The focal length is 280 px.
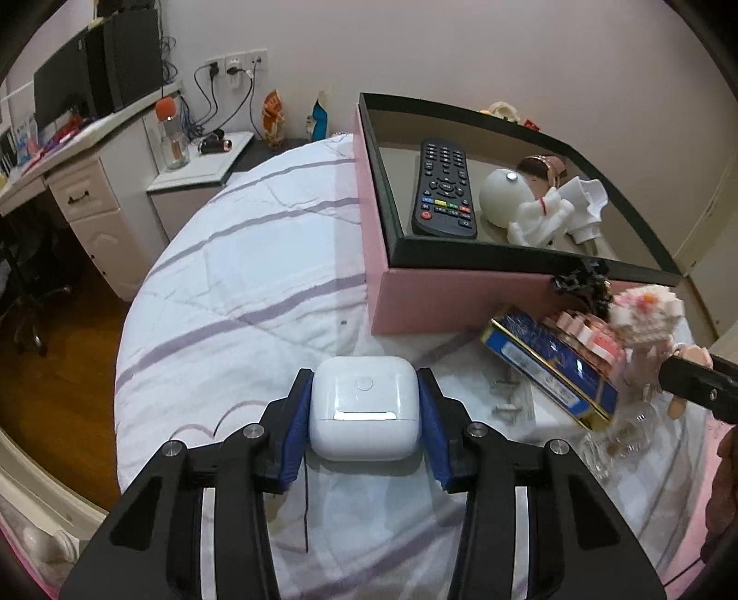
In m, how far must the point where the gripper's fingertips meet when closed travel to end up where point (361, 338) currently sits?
0.02

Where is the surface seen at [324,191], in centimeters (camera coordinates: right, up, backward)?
(-2.9, 8.6, -20.6)

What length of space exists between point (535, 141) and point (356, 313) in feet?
1.05

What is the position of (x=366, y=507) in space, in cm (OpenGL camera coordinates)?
(0.1, -7.8, -8.9)

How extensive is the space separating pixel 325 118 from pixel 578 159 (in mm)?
804

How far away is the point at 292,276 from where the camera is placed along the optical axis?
15.2cm

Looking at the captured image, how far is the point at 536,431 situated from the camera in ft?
0.33

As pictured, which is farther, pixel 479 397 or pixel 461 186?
pixel 461 186

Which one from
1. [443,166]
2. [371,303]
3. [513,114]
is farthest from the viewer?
[513,114]

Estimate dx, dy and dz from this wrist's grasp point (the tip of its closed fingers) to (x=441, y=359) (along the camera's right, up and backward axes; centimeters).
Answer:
(3.8, 0.8, -0.2)

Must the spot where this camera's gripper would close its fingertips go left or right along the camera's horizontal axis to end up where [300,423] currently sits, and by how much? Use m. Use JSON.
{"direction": "left", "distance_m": 0.021}

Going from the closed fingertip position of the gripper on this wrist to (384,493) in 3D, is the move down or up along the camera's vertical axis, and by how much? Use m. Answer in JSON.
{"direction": "down", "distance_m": 0.039}

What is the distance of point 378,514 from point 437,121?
33.0 centimetres

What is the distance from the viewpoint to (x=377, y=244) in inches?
4.81

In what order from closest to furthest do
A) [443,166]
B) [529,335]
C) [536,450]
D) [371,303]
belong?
[536,450] → [529,335] → [371,303] → [443,166]

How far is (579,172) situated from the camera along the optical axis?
0.25 m

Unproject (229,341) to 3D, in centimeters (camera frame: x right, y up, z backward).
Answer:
(-6.3, -1.8, -12.4)

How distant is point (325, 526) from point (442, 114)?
0.34 m

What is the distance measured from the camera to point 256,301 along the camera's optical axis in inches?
5.49

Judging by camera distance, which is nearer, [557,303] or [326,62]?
[557,303]

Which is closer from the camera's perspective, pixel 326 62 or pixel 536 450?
pixel 536 450

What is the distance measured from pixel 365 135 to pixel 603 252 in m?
0.26

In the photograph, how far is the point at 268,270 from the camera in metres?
0.15

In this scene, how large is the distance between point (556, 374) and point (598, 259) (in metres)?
0.06

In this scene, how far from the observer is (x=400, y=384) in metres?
0.11

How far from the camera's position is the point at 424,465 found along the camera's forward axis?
3.98 inches

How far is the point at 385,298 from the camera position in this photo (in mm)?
116
